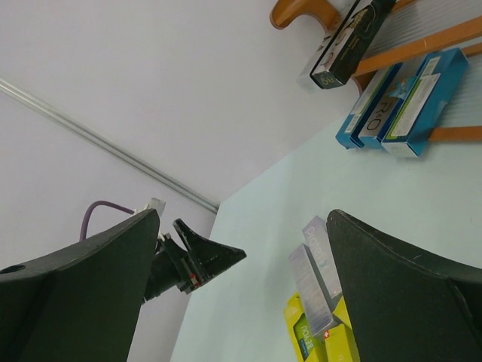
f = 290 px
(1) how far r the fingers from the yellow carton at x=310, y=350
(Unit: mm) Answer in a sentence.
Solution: The yellow carton at x=310, y=350 is located 347 millimeters from the end effector's fingertips.
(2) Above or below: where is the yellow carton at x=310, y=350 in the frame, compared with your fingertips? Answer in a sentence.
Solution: The yellow carton at x=310, y=350 appears below the fingertips in the frame.
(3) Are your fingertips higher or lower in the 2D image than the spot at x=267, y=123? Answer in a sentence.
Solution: In the 2D image, the fingertips appear lower than the spot at x=267, y=123.
